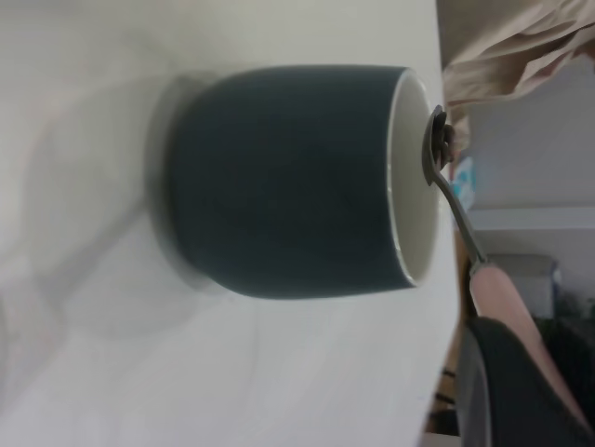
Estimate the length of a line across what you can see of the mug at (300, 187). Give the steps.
Real size ≈ 8.5 cm
Endpoints: (295, 66), (306, 297)
Size in pixels = √((306 − 295)² + (297 − 66)²) = 231 px
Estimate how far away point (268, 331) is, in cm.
29.6
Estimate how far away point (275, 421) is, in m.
0.304
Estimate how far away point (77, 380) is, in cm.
18.3
